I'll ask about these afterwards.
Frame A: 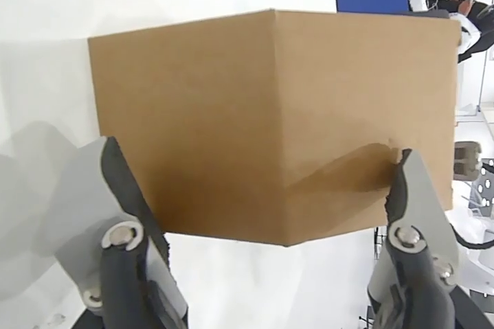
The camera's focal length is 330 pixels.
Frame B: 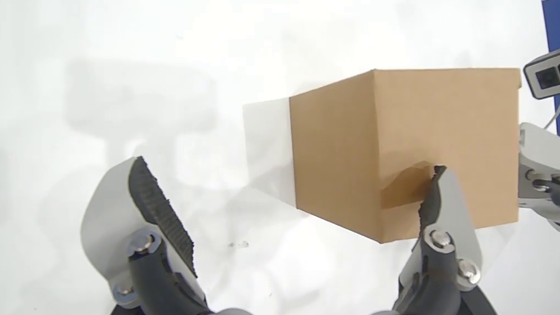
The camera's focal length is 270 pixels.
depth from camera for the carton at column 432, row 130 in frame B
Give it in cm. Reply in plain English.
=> I'd estimate 12.1 cm.
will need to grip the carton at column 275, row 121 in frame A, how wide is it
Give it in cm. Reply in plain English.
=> Around 7.6 cm, I'd say.
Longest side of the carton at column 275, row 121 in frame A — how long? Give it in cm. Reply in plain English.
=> close to 14.7 cm
